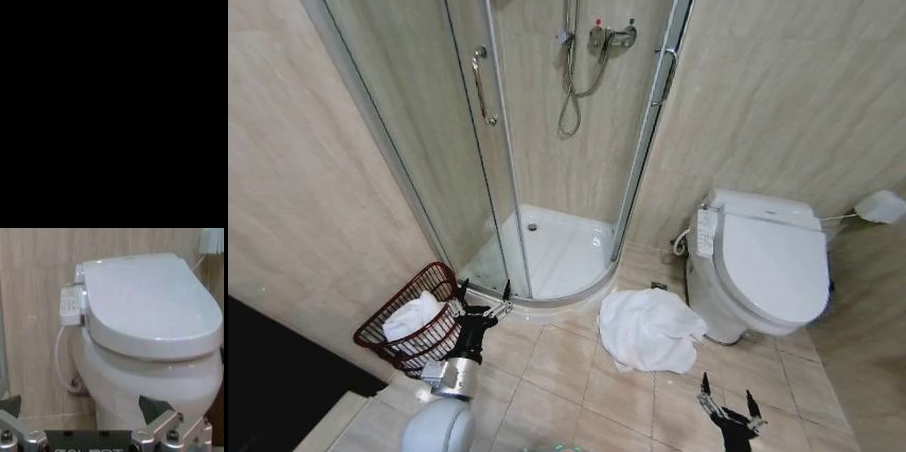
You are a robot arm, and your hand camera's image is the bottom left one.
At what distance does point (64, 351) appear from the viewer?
1.148 m

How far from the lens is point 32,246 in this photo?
109.6 centimetres

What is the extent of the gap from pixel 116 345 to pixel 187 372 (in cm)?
16.5

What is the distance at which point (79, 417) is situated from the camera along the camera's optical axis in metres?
1.259

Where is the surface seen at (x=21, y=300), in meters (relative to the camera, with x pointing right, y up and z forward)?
(-0.428, 0.139, 1.115)

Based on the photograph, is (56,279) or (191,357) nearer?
(191,357)

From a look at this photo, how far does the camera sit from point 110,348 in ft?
2.103

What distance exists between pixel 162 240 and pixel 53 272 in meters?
0.534

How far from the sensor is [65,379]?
120.9 cm

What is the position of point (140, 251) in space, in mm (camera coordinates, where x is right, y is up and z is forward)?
(130, 320, 1210)

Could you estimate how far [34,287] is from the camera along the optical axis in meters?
1.120

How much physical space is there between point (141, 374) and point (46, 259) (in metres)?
0.721

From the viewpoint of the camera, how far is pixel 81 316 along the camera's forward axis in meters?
0.769

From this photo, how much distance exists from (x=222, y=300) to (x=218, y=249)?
176 millimetres

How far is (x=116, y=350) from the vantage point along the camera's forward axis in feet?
2.072

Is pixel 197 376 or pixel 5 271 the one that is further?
pixel 5 271

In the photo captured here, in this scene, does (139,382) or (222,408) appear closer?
(139,382)

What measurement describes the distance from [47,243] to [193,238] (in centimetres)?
70.2

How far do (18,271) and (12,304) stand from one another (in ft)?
0.402

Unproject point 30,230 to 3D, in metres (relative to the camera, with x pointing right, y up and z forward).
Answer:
(-0.376, 0.382, 1.086)

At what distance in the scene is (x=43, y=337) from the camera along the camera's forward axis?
1.158m
